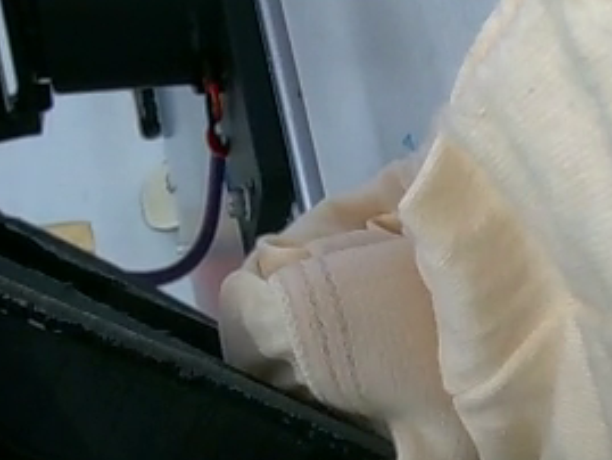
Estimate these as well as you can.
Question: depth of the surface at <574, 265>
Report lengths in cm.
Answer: approximately 9.5 centimeters

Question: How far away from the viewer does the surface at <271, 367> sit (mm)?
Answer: approximately 131 millimeters

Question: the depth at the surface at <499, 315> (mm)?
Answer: approximately 112 millimeters

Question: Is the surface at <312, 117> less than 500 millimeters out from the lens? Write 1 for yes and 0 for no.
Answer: 1

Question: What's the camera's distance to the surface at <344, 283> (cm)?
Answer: approximately 12.9 centimeters

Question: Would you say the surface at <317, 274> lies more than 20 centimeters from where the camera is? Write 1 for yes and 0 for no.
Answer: 0

